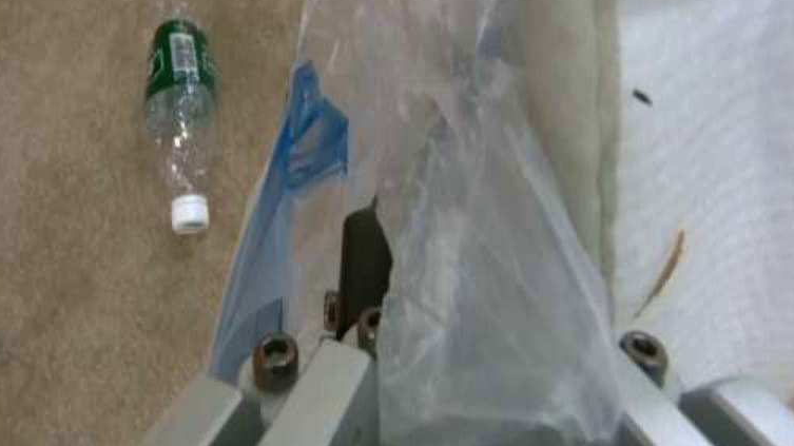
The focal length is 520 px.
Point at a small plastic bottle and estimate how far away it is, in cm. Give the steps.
Pixel: (180, 108)
Opposite edges: (148, 126), (211, 126)
Size in pixels = 211 - 148 = 63 px
True size ≈ 5.2 cm
Distance = focal length · true size / size in pixels = 520 · 5.2 / 63 = 42.9 cm
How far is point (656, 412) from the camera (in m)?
0.080
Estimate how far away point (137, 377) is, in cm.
39.6
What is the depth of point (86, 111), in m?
0.474
